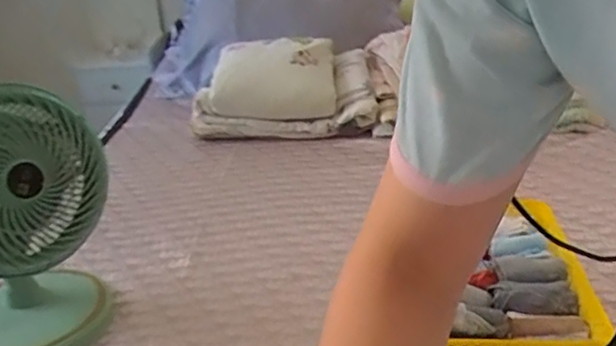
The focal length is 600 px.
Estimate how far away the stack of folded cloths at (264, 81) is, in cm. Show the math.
Edge pixels: (194, 95), (337, 95)
True size ≈ 33.1 cm
Apparent size = 337 − 194 = 143 px
Depth = focal length × true size ÷ apparent size = 600 × 33.1 ÷ 143 = 138.9 cm
